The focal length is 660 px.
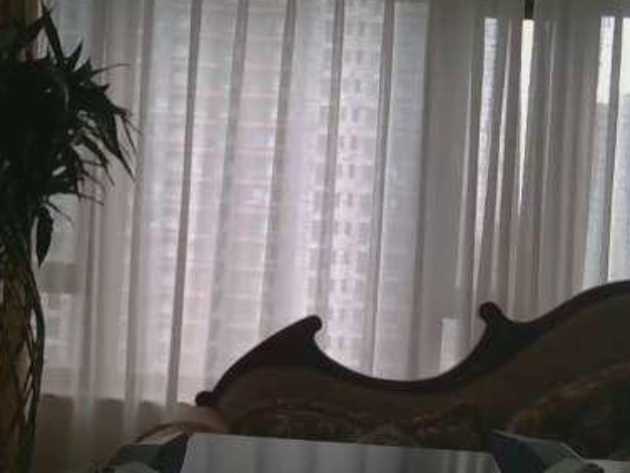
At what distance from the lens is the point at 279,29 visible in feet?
8.873

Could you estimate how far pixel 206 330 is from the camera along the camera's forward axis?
2606 millimetres

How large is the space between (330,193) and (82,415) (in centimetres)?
134.6

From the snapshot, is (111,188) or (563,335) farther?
(111,188)

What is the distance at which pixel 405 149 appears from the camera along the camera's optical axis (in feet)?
8.783

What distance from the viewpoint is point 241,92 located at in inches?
105.54

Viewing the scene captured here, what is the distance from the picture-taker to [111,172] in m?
2.671

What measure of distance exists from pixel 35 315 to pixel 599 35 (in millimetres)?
2388

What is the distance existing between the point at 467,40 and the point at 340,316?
3.992 feet

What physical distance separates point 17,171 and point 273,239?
1043 millimetres

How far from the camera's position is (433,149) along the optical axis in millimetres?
2679

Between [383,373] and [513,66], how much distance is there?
1342mm

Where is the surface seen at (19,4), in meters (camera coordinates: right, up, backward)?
(-1.123, 0.879, -2.558)

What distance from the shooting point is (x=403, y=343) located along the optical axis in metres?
2.616

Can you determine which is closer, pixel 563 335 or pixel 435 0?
pixel 563 335

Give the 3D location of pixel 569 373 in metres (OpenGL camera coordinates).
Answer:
(0.758, -0.409, -1.939)

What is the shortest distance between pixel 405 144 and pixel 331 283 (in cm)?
62.7

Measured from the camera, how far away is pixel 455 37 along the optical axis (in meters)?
2.716

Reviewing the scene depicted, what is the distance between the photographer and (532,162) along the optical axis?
2.705 metres

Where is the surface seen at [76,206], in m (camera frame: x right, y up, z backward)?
(-0.963, 0.119, -2.660)

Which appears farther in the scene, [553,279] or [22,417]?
[553,279]
